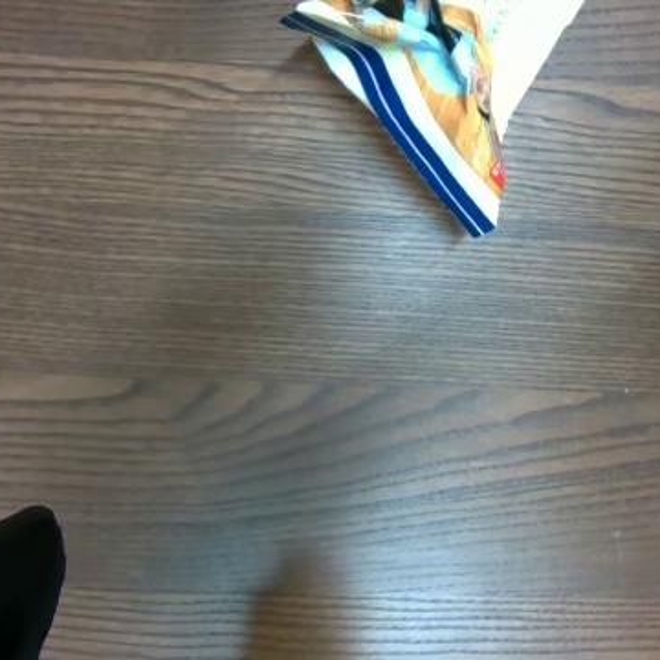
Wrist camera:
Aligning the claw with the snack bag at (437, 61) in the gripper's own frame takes 1.2 inches to the right and 2.5 inches up.
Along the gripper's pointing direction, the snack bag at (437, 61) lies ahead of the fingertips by 7.8 inches.
